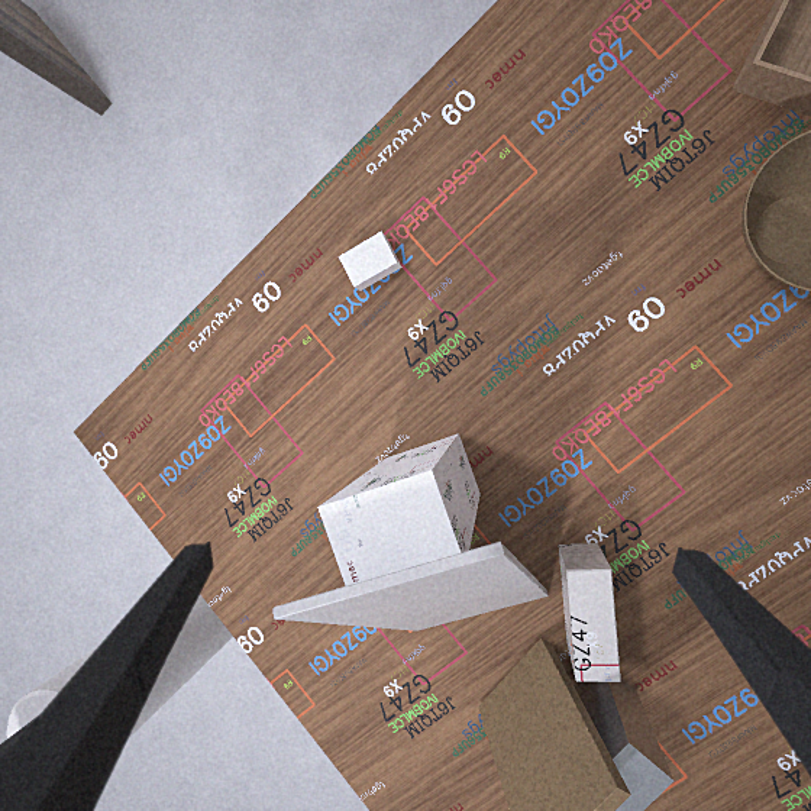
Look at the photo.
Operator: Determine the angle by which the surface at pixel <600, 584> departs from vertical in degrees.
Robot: 90°
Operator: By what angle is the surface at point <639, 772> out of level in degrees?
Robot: 0°
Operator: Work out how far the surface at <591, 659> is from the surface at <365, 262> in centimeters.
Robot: 30.1 centimeters
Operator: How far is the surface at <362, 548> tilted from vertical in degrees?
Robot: 90°
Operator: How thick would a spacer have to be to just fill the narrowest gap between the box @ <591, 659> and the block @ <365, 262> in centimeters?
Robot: 23.1 centimeters
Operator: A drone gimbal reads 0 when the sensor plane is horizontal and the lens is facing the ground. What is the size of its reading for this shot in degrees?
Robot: 11°
